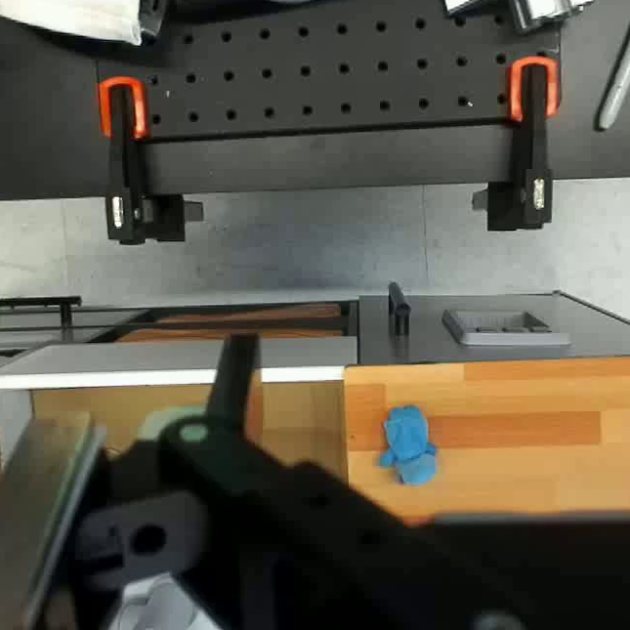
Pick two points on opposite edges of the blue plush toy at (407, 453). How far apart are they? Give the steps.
Actual span ~ 6.2 cm
Edge pixels: (407, 406), (407, 483)
Apparent span = 483 - 406 = 77 px
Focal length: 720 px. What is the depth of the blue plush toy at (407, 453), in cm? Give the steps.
Distance from the camera = focal length * actual span / apparent span = 720 * 6.2 / 77 = 58.0 cm
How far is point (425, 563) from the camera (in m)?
0.077
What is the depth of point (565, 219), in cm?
118.4
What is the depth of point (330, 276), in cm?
121.8
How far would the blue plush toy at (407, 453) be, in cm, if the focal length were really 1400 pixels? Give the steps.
Distance from the camera = focal length * actual span / apparent span = 1400 * 6.2 / 77 = 112.7 cm
